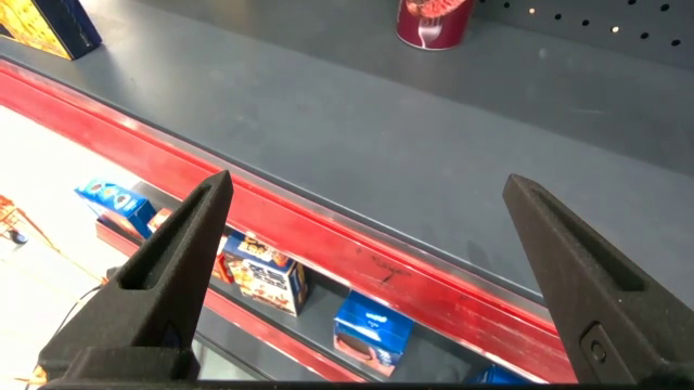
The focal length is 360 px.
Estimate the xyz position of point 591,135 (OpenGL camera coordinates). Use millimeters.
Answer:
(220, 52, -313)

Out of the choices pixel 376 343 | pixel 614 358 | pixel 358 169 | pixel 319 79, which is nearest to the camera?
pixel 614 358

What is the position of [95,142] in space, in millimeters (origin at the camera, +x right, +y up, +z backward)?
(-224, 46, -315)

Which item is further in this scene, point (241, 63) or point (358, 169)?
point (241, 63)

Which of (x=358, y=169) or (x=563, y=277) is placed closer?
(x=563, y=277)

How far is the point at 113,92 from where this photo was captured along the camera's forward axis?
1.026 feet

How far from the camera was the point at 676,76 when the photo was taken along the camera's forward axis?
0.36 meters

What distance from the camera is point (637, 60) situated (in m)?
0.36

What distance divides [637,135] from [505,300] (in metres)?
0.22

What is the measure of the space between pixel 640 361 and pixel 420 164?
221 mm

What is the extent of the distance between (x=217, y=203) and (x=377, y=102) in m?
0.24

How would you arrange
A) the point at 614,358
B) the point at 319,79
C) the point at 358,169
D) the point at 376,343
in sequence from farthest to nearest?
the point at 376,343 > the point at 319,79 > the point at 358,169 > the point at 614,358

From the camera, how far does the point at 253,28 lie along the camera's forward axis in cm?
38.9

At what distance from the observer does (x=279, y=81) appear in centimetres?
33.2

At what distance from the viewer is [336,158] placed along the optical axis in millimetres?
279

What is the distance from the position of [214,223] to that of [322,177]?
6.48 inches

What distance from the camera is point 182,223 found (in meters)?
0.10

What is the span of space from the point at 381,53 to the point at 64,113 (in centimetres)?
30.2

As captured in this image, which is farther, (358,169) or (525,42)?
(525,42)

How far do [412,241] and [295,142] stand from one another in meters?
0.12

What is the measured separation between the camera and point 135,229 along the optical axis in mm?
634

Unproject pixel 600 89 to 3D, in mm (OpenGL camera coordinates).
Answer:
(260, 107, -357)

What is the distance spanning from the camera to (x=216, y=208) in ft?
0.35
